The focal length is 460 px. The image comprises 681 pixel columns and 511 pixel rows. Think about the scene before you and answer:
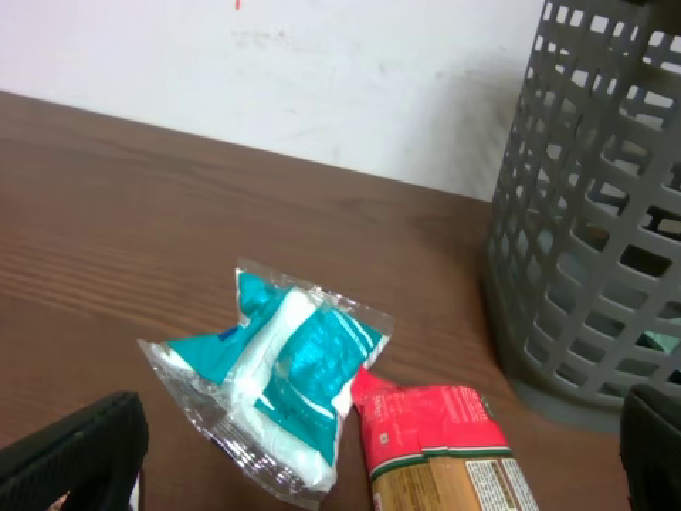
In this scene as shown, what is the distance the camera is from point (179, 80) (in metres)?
0.580

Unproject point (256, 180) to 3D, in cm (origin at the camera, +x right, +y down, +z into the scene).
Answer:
(-9.6, -8.5, 53.4)

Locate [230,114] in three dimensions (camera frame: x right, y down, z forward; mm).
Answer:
(-139, -179, 593)

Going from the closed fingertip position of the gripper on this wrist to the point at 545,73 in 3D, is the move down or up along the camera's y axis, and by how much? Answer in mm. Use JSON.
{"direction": "up", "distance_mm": 163}

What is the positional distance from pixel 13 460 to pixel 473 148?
57.3 cm

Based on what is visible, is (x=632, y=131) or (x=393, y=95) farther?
(x=393, y=95)

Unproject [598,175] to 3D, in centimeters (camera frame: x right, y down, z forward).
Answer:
(13.2, -4.1, 22.8)

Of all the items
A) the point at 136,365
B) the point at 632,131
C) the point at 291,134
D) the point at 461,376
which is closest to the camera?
the point at 632,131

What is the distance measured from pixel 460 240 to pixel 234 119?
324mm

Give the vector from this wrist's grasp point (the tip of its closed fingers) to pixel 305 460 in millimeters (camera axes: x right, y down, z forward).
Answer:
(-20, 60, 117)

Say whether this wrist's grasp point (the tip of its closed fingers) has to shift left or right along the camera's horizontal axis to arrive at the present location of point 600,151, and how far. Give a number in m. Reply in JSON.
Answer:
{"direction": "right", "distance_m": 0.128}

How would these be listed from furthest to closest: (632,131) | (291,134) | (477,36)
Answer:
(291,134)
(477,36)
(632,131)

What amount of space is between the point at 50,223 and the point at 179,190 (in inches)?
4.80

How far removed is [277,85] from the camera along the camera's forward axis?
56.6 cm

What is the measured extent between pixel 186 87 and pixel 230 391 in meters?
0.478

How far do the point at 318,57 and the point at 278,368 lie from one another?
1.368 feet

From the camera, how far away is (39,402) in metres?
0.262

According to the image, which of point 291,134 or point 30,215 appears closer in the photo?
point 30,215

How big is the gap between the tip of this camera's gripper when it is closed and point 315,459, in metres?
0.134

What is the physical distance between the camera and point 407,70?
0.533m

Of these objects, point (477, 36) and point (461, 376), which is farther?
point (477, 36)

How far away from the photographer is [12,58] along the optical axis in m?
0.595

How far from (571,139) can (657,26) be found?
0.075 metres

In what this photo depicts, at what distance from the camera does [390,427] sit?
0.251m

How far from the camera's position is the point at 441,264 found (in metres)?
0.455

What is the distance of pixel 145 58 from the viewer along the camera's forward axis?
1.877 feet

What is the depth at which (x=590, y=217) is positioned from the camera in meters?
0.232
